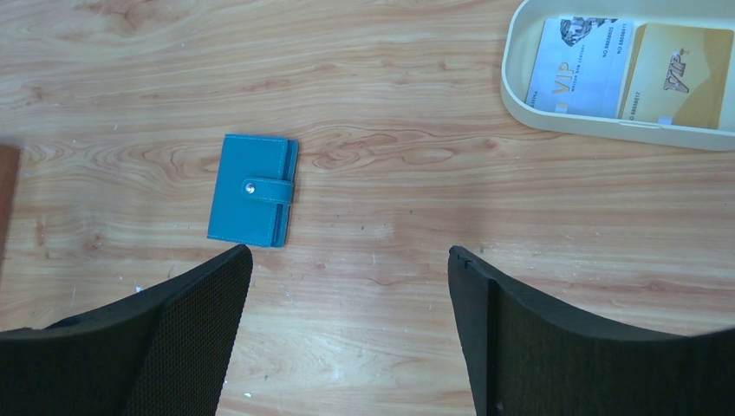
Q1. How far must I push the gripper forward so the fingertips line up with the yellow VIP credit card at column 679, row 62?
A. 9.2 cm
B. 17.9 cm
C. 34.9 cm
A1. B.

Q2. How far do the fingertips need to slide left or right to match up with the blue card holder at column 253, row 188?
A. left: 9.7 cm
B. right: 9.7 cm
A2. A.

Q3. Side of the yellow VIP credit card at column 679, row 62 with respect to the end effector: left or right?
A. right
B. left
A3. A.

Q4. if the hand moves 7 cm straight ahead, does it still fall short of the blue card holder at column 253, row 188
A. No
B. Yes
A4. B.

